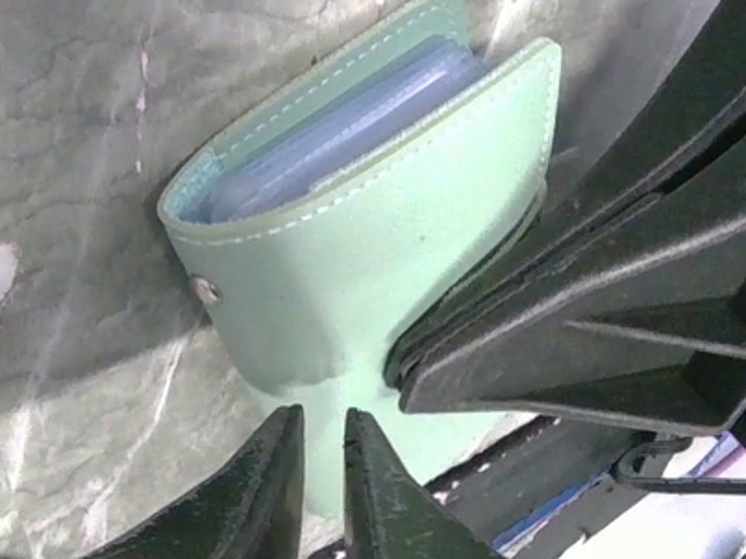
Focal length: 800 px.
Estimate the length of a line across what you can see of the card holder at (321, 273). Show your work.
True size: about 7.4 cm
Edges: (223, 343), (544, 174)
Size in pixels = sqrt((544 - 223)^2 + (343 - 174)^2) = 363 px
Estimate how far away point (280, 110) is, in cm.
14.2
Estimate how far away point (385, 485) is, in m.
0.102
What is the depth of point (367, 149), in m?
0.146
